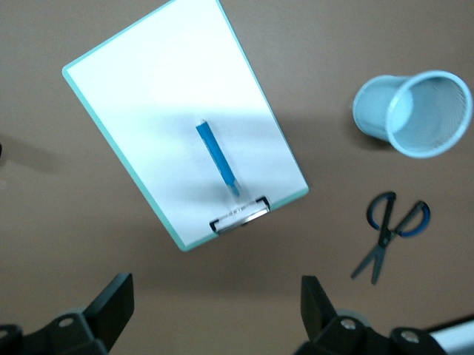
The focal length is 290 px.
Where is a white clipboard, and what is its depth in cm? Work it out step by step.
Location: (175, 70)
Endpoints: (133, 24), (234, 225)
Size in the image = sqrt((234 - 133)^2 + (225 - 24)^2) = 225 px
Physical size ≈ 30.4 cm
Depth = focal length * physical size / size in the image = 290 * 30.4 / 225 = 39.2 cm
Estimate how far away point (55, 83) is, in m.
0.378
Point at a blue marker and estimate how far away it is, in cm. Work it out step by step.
Location: (204, 131)
Endpoints: (201, 123), (237, 196)
Size in the image = sqrt((237 - 201)^2 + (196 - 123)^2) = 81 px
Physical size ≈ 11.8 cm
Depth = focal length * physical size / size in the image = 290 * 11.8 / 81 = 42.2 cm
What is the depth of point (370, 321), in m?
0.505
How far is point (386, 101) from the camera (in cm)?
30.7
